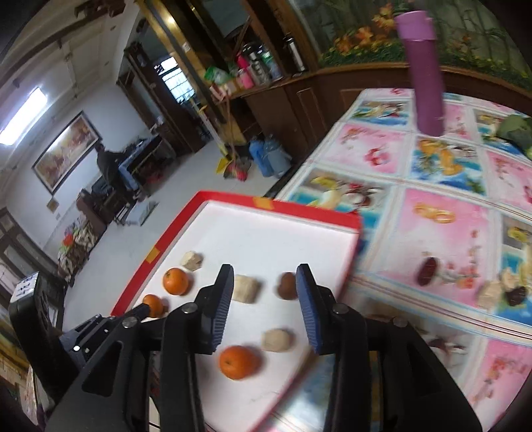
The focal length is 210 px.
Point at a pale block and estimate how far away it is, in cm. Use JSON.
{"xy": [245, 288], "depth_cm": 19.7}
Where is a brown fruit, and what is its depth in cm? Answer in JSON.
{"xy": [288, 286], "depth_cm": 17.5}
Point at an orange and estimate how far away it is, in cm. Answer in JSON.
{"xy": [236, 361], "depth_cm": 13.6}
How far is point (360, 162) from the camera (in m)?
0.283
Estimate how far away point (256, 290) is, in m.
0.206
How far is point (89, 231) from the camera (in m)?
3.012
